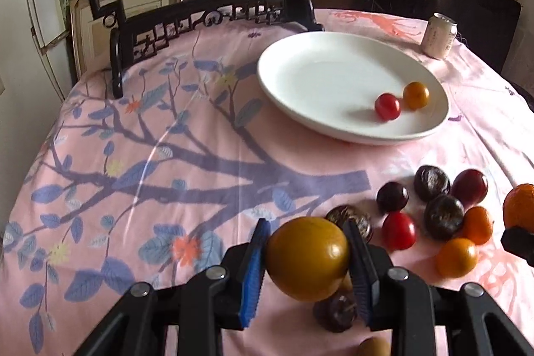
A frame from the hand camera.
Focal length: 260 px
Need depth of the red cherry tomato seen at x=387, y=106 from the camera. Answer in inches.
Approx. 11in.
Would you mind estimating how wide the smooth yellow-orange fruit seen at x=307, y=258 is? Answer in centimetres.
Approx. 3cm.
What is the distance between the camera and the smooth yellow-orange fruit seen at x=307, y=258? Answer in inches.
Approx. 4in.
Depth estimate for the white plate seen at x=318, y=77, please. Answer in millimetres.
Approx. 343mm.
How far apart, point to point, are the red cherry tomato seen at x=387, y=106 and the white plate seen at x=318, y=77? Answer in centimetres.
Approx. 11cm.
